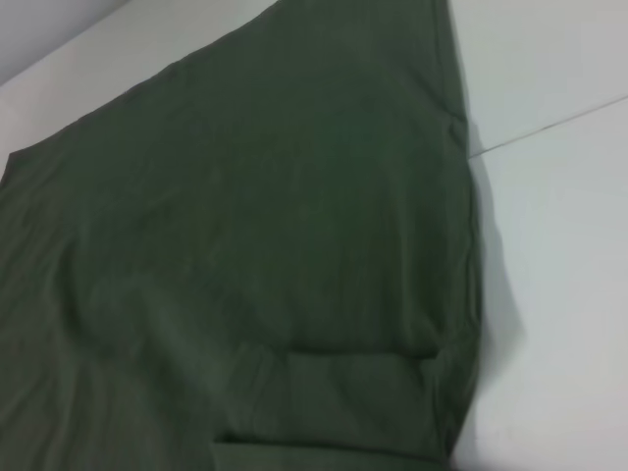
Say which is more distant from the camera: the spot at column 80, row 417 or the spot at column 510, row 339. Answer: the spot at column 80, row 417
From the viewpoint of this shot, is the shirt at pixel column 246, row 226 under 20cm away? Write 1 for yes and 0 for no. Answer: 0
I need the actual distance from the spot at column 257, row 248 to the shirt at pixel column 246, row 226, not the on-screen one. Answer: approx. 2.7cm
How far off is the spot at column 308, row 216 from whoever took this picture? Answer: approx. 34.5cm
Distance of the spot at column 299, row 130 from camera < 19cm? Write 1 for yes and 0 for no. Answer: 0
